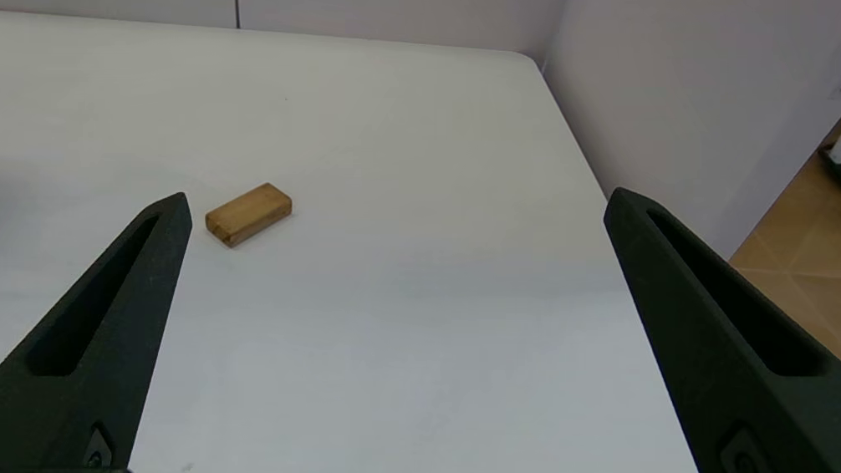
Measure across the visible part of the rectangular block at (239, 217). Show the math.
Actual size: about 6.3 cm
Opposite edges: (212, 233), (284, 193)
Size in pixels = sqrt((284 - 212)^2 + (233 - 193)^2) = 82 px
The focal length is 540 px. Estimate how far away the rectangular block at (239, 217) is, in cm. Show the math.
Depth = focal length * actual size / size in pixels = 540 * 6.3 / 82 = 41.5 cm
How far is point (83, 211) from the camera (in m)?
0.403
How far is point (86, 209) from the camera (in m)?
0.405
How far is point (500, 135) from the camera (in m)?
0.538
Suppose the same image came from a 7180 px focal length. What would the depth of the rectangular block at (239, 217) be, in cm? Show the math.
Depth = focal length * actual size / size in pixels = 7180 * 6.3 / 82 = 551.6 cm
